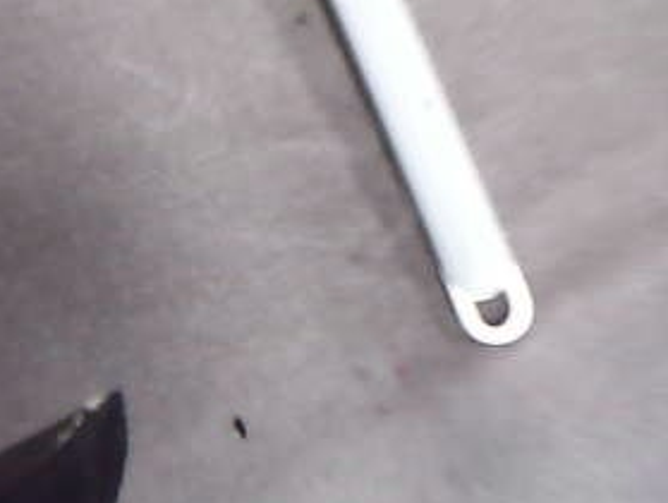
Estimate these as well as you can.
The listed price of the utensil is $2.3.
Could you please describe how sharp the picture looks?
The picture is rather soft and blurry, with little fine detail.

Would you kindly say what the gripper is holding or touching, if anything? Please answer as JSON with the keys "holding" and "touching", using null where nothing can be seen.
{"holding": null, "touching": null}

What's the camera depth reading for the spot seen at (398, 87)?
11.9 inches

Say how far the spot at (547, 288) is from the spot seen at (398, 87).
2.8 inches

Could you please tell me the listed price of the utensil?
$2.3

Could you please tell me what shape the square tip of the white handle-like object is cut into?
The tip of the white object is actually rounded, not square.

